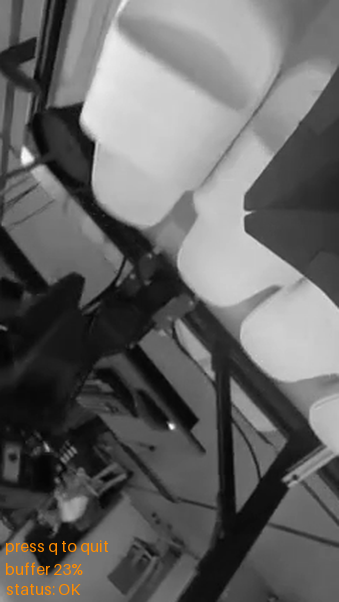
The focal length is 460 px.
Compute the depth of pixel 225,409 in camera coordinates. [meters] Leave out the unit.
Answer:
0.768
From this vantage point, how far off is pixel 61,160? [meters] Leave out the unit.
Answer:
0.647
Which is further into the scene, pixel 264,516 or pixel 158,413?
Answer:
pixel 158,413
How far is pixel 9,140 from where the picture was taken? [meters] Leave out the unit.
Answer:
3.204
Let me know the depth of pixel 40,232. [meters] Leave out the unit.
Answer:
3.106
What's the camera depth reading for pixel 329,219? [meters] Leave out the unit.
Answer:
0.063
